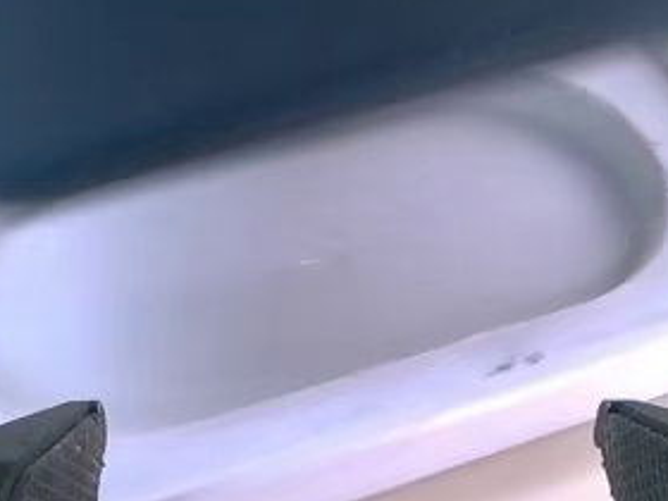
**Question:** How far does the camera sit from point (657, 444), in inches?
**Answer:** 3.6 inches.

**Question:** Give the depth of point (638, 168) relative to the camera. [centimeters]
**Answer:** 20.3 centimeters.

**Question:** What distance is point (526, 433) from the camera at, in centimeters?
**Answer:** 16.1 centimeters.

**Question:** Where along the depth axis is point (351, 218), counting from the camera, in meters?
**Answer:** 0.185 meters.

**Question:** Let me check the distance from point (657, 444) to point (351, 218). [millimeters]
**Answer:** 101 millimeters.

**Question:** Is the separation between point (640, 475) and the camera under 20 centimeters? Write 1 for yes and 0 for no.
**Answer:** 1

